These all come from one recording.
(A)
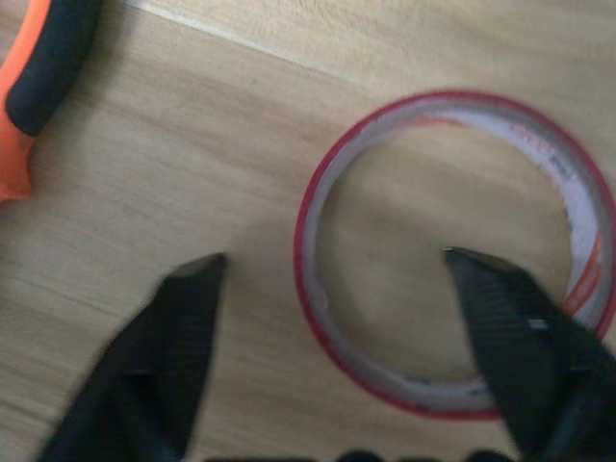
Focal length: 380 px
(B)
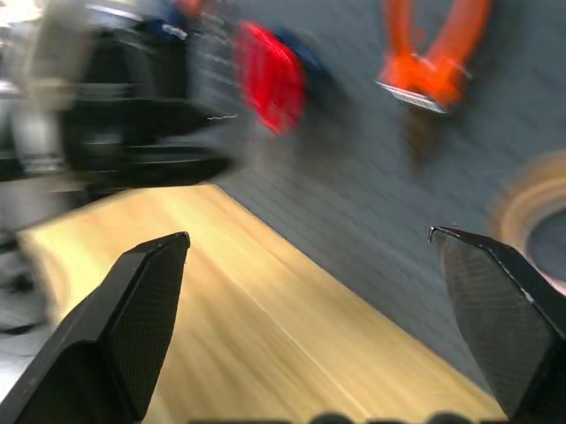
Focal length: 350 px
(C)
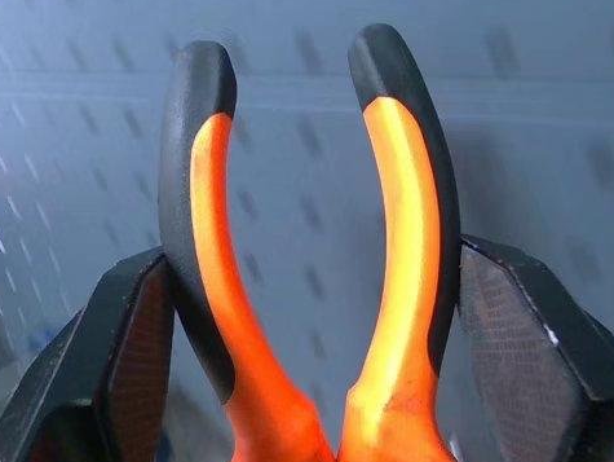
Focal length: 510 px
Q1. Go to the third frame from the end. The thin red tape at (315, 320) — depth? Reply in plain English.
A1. From where the picture was taken, the thin red tape at (315, 320) is about 0.106 metres away.

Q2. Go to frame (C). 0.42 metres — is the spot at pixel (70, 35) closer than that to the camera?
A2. yes

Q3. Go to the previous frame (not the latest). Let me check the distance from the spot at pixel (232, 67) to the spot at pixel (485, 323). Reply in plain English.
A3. The actual distance between the spot at pixel (232, 67) and the spot at pixel (485, 323) is close to 0.416 metres.

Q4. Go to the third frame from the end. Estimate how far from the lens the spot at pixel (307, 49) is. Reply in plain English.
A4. Seen from the camera, the spot at pixel (307, 49) lies at a depth of 0.107 metres.

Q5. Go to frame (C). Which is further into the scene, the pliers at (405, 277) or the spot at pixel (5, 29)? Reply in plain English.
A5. Of the pliers at (405, 277) and the spot at pixel (5, 29), the camera is farther from the spot at pixel (5, 29).

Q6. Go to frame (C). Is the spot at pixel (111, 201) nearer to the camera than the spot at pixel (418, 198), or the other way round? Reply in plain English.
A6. Of the spot at pixel (111, 201) and the spot at pixel (418, 198), the one nearer the lens is the spot at pixel (418, 198).

